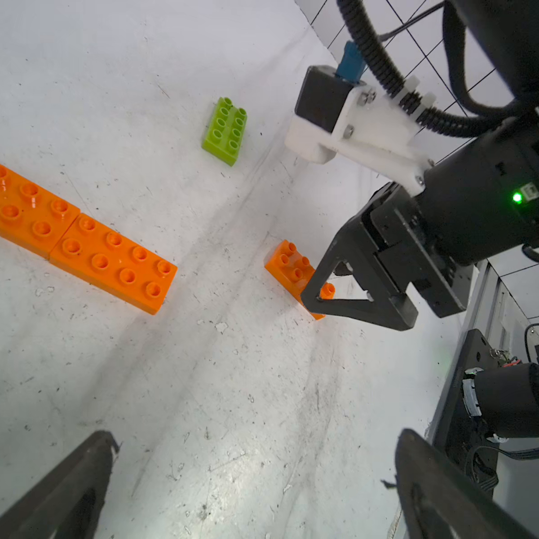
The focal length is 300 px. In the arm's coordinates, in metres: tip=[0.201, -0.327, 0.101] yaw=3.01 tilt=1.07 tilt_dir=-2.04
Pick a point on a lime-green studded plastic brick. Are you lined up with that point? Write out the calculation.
Lime-green studded plastic brick: at (222, 143)
Spot straight below the gripper: (156, 445)
Gap right in the image ~ 0.025 m
Gap up in the image ~ 0.216 m
Image right, in the arm's axes = (cos(yaw), sin(yaw)) = (cos(3.01), sin(3.01)) = (-0.991, 0.131)
Image up, in the arm's axes = (-sin(yaw), cos(yaw)) = (-0.131, -0.991)
Move = gap right * image right + gap up * image up = 0.025 * (-0.991, 0.131) + 0.216 * (-0.131, -0.991) = (-0.053, -0.211) m
New position = tip + move = (0.201, -0.327) + (-0.053, -0.211) = (0.148, -0.538) m
Distance to move = sqrt((-0.053)**2 + (-0.211)**2) = 0.218 m
Lined up (within 0.02 m)? 0.218 >= 0.02, so no
